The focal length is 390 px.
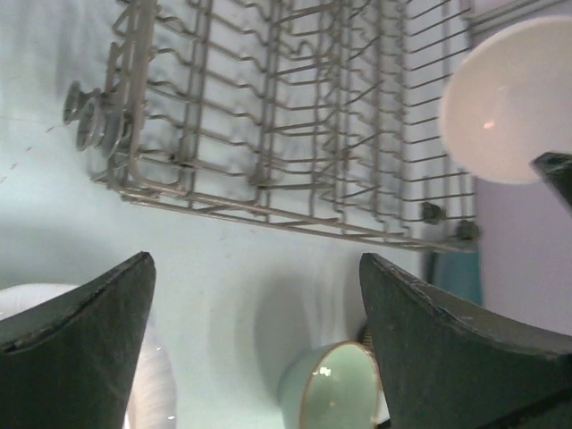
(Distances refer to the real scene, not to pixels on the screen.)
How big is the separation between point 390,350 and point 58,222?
0.765ft

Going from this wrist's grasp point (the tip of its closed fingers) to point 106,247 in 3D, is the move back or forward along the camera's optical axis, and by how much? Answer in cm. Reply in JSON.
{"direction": "forward", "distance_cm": 12.6}

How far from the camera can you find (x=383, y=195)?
0.544 metres

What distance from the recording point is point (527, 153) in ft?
0.980

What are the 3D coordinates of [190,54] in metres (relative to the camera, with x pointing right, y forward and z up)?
(-0.084, 0.333, 0.141)

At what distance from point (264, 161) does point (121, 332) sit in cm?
29.4

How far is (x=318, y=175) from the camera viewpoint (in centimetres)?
44.7

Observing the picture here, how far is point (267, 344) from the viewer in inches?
14.92

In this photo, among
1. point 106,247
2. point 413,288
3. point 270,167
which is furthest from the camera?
point 270,167

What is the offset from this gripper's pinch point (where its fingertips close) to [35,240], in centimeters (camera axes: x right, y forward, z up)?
(-15.3, 9.3, 0.1)

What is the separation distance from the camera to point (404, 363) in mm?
106

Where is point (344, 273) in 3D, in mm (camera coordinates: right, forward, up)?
(70, 472, -72)

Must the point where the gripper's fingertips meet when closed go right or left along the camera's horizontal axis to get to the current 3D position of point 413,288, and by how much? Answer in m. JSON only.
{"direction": "right", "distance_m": 0.046}

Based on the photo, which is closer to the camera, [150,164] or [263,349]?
[150,164]

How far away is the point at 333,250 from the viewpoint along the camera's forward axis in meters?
0.460

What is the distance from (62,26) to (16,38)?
1.29 inches

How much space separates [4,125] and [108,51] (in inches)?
3.76

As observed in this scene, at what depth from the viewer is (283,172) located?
408 millimetres

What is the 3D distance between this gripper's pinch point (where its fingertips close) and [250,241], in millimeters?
224

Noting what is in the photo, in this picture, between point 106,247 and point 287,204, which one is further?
point 287,204

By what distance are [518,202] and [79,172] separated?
793 millimetres

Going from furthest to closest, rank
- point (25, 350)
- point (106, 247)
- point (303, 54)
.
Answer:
point (303, 54), point (106, 247), point (25, 350)

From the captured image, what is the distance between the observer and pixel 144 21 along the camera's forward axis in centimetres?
22.5

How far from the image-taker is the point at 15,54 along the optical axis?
239 mm

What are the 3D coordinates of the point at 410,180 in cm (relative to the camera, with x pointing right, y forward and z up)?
(18.9, 59.7, 5.2)

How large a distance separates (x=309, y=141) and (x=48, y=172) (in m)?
0.273
